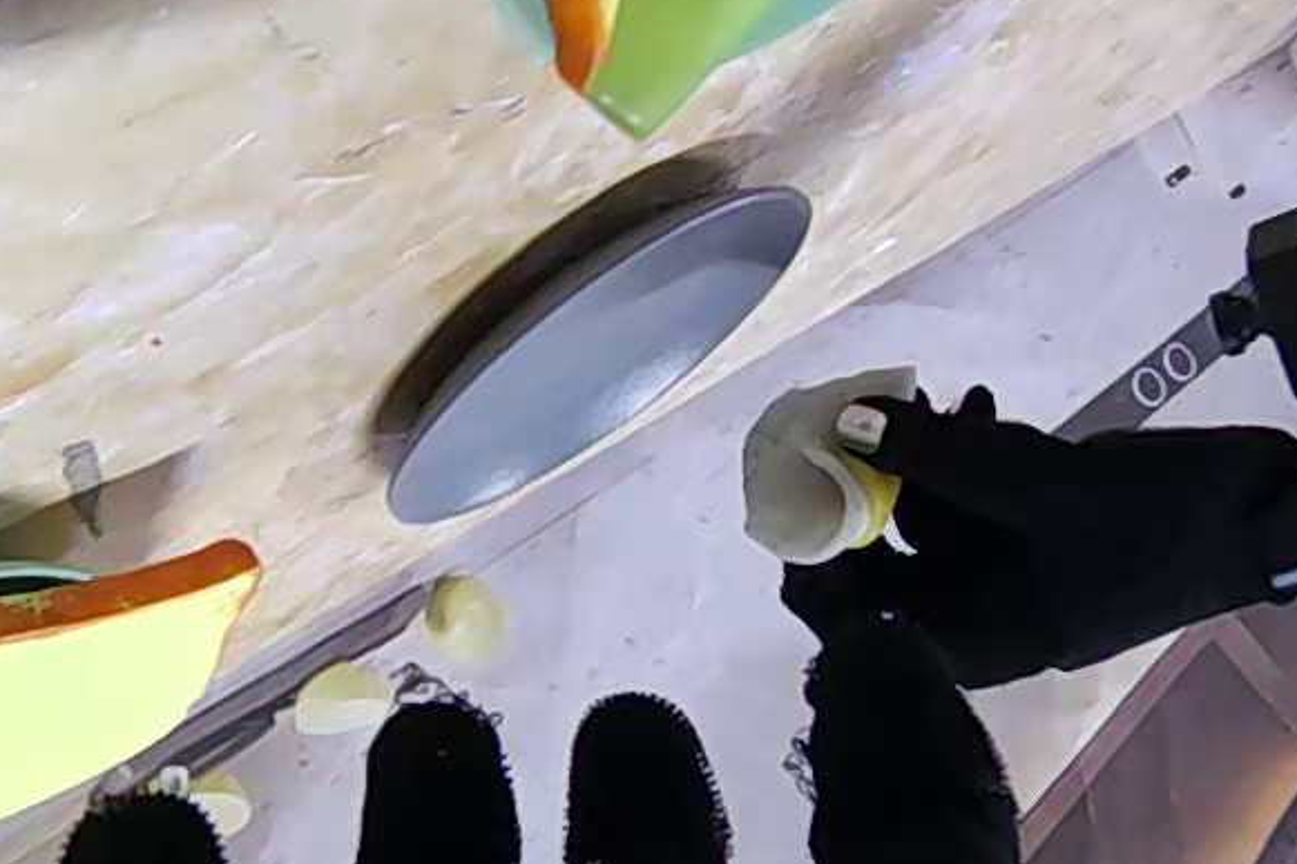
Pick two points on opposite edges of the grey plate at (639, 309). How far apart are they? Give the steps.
Actual size ~ 16.9 cm
Opposite edges: (389, 498), (798, 192)
Apparent size = sqrt((798 - 389)**2 + (498 - 192)**2) = 511 px
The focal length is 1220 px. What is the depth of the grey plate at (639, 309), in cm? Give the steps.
Distance from the camera = focal length * actual size / apparent size = 1220 * 16.9 / 511 = 40.3 cm
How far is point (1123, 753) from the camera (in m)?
0.736
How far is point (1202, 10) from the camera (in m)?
0.661
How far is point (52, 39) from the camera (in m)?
0.173
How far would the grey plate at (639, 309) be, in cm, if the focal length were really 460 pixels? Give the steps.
Distance from the camera = focal length * actual size / apparent size = 460 * 16.9 / 511 = 15.2 cm
